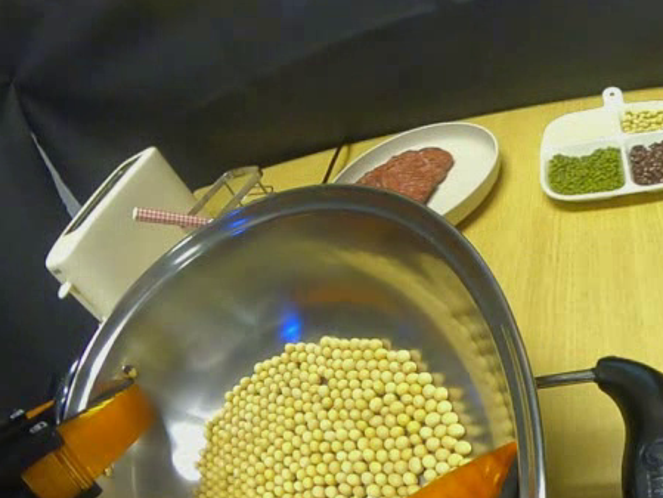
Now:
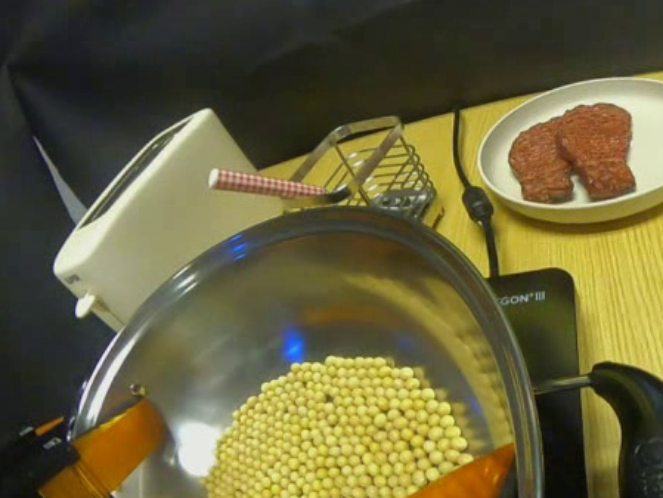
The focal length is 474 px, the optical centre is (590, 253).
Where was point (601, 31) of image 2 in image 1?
[450, 77]
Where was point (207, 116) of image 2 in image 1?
[152, 152]
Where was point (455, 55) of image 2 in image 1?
[338, 100]
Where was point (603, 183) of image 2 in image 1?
hidden
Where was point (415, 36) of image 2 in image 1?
[307, 85]
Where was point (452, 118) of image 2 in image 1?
[340, 153]
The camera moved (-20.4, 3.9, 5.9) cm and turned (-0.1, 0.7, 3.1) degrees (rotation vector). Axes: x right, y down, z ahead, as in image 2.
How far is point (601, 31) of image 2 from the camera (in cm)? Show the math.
In image 1: (450, 77)
Lens distortion: too large to triangulate
Depth by eye ≈ 47.2 cm
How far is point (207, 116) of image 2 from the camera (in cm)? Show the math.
In image 1: (152, 152)
Lens distortion: too large to triangulate
Depth by eye ≈ 33.0 cm
